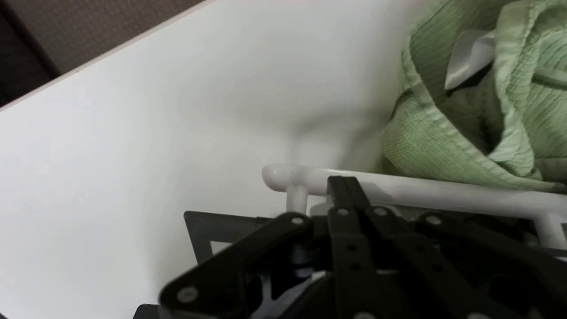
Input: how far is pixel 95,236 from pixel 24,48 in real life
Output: 0.928 m.
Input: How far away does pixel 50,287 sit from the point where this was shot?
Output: 0.345 m.
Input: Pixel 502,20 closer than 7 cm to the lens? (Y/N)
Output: N.
